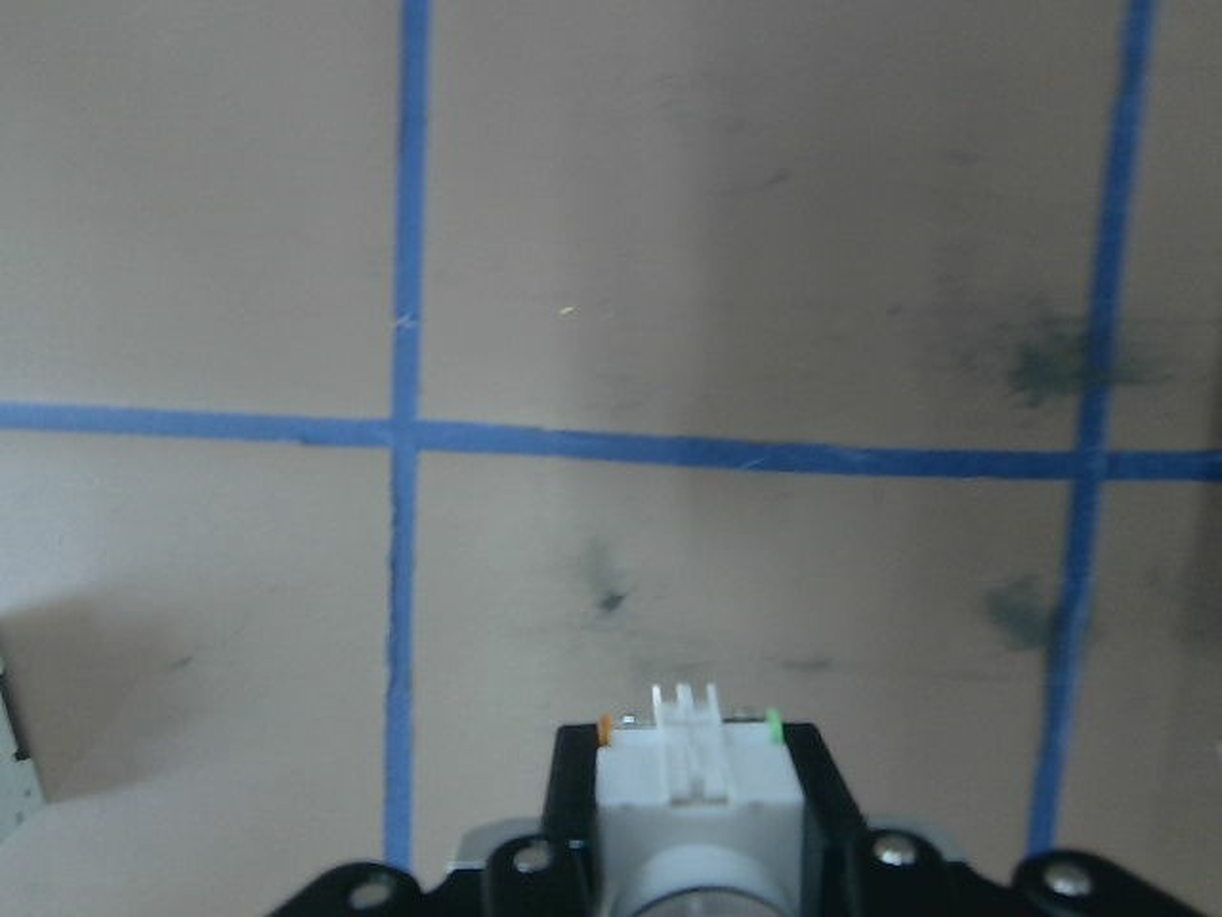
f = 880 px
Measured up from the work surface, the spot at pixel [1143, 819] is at 0.0 cm.
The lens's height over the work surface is 31.4 cm.
